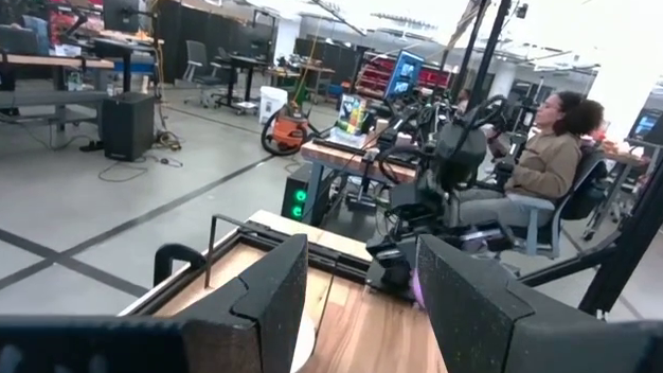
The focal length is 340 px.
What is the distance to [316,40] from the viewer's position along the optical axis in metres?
5.24

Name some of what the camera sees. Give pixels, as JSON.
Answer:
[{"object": "seated person", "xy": [545, 167]}]

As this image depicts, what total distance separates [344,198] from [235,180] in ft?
4.19

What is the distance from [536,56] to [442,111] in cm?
495.1

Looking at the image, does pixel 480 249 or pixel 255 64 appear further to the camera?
pixel 255 64

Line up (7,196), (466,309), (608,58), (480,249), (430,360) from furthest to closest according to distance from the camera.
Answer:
(608,58), (7,196), (430,360), (480,249), (466,309)

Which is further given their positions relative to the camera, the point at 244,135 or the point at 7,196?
the point at 244,135

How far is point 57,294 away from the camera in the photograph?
1.70 m

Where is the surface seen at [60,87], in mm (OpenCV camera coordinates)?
(-2605, -953, 3308)

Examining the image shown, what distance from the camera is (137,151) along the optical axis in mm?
3484

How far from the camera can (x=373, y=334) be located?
61.0 cm

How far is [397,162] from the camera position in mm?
1875

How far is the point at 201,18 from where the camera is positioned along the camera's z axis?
18.384 feet

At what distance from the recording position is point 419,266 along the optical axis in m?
0.10

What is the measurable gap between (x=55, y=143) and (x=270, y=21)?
340.6cm

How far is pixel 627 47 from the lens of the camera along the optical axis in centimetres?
407.5

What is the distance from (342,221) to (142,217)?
1.49 m

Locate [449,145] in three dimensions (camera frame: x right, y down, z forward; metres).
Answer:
(0.151, -0.052, 0.438)
